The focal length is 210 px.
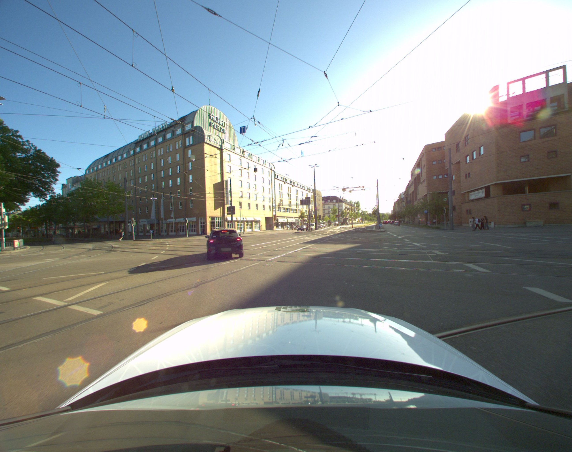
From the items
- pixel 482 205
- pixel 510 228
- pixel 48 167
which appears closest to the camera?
pixel 510 228

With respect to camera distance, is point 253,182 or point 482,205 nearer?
point 482,205

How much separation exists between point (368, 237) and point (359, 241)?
3765 mm

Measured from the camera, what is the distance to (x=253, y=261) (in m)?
8.55

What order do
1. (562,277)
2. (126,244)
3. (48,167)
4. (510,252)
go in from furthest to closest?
(48,167) → (126,244) → (510,252) → (562,277)

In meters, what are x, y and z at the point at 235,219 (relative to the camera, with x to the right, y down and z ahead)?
(-13.45, -1.28, 52.80)

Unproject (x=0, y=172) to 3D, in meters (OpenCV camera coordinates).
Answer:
(-36.35, -6.50, 26.89)

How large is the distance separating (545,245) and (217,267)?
15.4 meters

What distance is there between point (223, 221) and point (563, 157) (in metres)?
55.2

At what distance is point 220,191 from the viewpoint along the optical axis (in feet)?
158

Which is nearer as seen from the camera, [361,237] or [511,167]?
[361,237]

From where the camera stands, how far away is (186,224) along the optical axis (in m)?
47.9

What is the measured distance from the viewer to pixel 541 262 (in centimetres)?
660

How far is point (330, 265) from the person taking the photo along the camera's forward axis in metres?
7.27

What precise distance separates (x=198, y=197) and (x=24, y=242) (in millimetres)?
25427

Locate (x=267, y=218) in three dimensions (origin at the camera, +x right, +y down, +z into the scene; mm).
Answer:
(-7643, -2125, 71481)

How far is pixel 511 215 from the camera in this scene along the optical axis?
3001 centimetres

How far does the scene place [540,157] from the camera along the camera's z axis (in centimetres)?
2826

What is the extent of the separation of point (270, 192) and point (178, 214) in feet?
96.2

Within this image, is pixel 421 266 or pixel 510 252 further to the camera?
pixel 510 252

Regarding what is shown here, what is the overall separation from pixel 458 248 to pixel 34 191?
233 feet

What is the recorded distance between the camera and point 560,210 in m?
27.4

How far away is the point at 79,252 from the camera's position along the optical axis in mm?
12810
